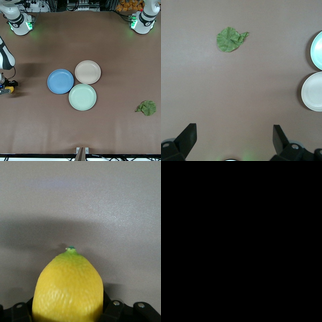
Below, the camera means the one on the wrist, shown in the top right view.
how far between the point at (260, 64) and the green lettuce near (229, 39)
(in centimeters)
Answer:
18.6 cm
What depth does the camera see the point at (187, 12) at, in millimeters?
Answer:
602 mm
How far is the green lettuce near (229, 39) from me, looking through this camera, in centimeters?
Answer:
60.6 cm
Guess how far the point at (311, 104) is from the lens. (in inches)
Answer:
25.1 in
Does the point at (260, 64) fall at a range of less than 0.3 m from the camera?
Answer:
No
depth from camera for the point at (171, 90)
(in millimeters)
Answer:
662 mm
